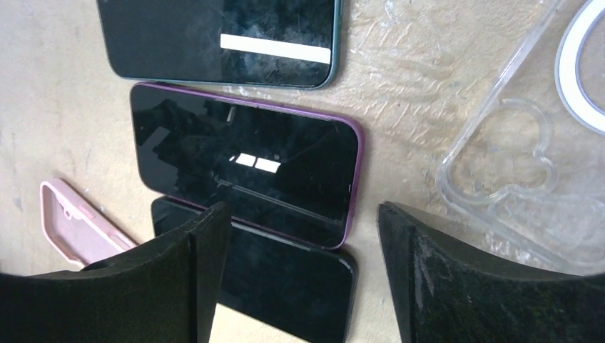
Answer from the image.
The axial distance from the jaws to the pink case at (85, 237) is 2.0 inches.
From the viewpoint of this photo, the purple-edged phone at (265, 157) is 6.4 inches away.
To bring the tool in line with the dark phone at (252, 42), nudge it left.
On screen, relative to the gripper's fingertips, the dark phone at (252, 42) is higher.
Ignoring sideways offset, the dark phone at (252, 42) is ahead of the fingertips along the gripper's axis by 2.3 inches.
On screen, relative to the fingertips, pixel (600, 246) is lower.
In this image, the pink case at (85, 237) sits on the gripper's left.
